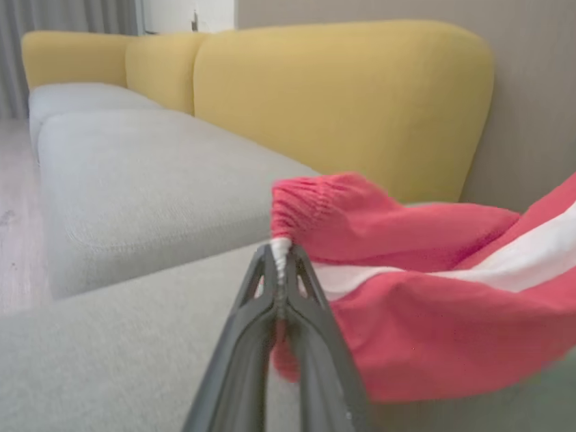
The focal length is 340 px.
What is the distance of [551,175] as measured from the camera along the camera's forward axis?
751 mm

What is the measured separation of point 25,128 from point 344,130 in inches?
102.39

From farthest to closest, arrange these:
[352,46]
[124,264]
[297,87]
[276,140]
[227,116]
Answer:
1. [227,116]
2. [276,140]
3. [297,87]
4. [352,46]
5. [124,264]

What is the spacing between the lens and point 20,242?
101.8cm

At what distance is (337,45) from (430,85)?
10.01 inches

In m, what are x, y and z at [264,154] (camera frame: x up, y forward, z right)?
(0.158, 0.867, -0.061)

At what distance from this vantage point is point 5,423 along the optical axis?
0.579ft

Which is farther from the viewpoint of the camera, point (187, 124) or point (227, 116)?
point (227, 116)

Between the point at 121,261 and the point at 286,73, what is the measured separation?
703mm

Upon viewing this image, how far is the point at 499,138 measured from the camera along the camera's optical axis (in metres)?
0.821

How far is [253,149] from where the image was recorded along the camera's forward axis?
2.922ft

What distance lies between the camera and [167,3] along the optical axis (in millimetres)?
2315

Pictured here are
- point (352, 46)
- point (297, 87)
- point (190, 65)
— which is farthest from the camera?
point (190, 65)

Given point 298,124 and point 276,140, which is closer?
point 298,124

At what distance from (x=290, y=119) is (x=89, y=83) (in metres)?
1.781

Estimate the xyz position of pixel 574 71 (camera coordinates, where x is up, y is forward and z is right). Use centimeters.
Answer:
(29.7, 68.7, 58.9)

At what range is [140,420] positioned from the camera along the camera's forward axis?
18.5cm

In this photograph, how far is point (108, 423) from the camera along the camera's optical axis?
0.182m

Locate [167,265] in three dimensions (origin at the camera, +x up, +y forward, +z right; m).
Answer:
(-0.073, 0.484, -0.177)

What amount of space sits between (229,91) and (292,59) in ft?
1.248

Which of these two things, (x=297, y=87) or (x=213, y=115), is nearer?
(x=297, y=87)

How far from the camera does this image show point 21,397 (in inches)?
7.59

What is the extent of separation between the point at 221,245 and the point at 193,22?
6.543 ft
